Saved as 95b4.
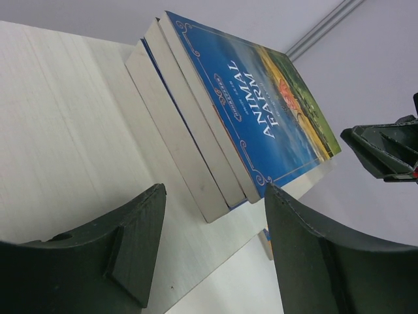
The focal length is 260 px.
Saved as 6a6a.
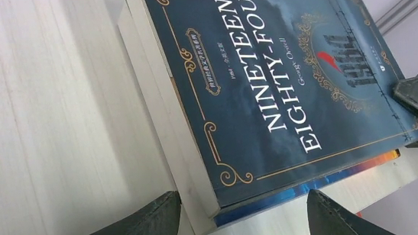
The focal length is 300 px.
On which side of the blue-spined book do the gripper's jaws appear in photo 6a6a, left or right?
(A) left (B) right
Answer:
(A) left
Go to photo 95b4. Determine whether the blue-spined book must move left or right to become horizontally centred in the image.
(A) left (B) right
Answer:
(A) left
